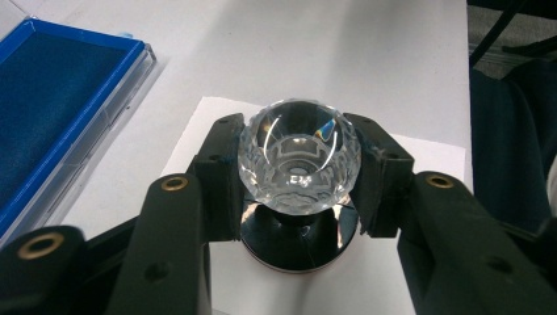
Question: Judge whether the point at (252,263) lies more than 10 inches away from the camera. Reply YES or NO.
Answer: NO

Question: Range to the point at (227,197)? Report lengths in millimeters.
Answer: 81 millimeters from the camera.

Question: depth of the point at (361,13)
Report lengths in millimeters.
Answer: Somewhere near 203 millimeters.

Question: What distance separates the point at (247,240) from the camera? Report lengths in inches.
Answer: About 4.1 inches.

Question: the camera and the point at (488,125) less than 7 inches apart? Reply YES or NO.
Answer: NO

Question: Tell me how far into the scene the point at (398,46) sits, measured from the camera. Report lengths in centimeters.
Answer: 18.6 centimeters, roughly.

